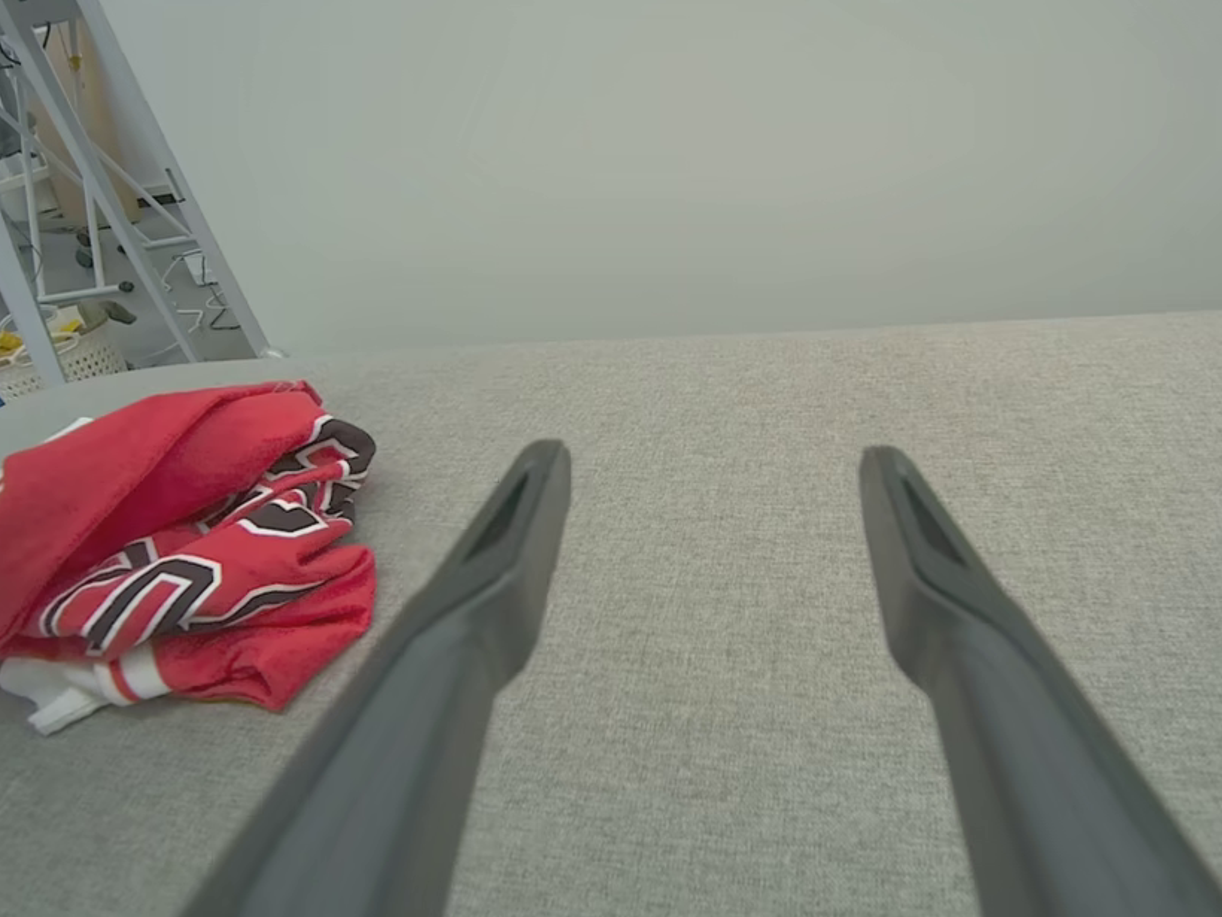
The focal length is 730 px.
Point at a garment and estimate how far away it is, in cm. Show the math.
Position in the image: (143, 568)
Endpoints: (78, 424), (106, 703)
Size in pixels = √((106 - 78)² + (703 - 424)²) = 280 px
Real size ≈ 9.8 cm
Distance = focal length × real size / size in pixels = 730 × 9.8 / 280 = 25.6 cm
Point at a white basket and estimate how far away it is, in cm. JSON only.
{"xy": [90, 357], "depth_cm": 136.1}
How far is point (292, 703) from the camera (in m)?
0.241
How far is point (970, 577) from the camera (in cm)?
8.1
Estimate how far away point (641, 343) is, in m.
0.452
